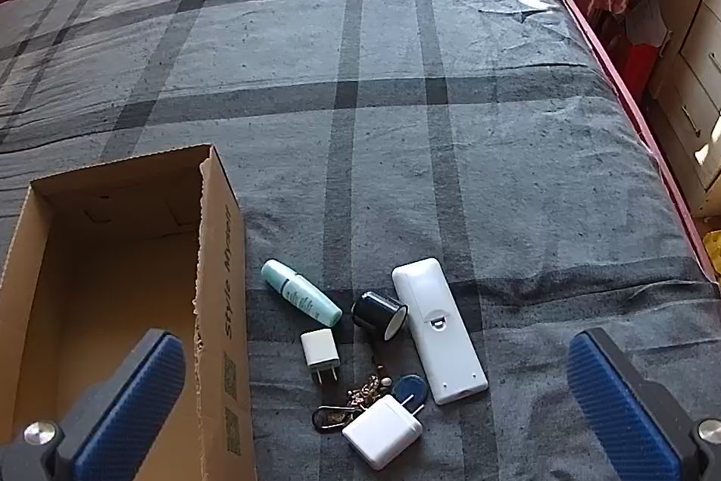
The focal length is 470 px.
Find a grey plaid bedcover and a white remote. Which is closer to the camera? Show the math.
Grey plaid bedcover: at (397, 95), depth ≈ 59.1 cm
White remote: at (440, 334), depth ≈ 38.8 cm
Depths: 38.8 < 59.1
Answer: white remote
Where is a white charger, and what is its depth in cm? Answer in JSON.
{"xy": [385, 429], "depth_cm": 33.1}
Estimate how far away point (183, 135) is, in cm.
56.7
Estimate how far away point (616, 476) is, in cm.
29.6
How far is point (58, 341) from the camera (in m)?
0.386
